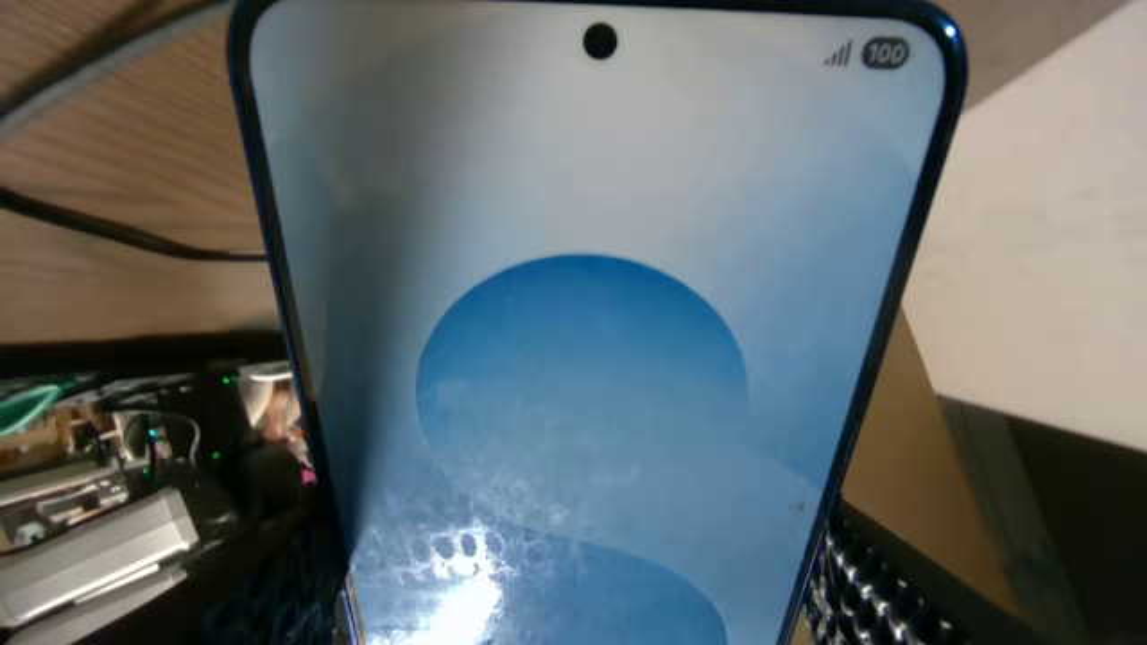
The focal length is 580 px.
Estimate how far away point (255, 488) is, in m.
0.47
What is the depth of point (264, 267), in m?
0.35
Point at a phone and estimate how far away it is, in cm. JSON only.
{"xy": [595, 194], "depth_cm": 6.7}
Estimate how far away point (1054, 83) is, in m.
0.49
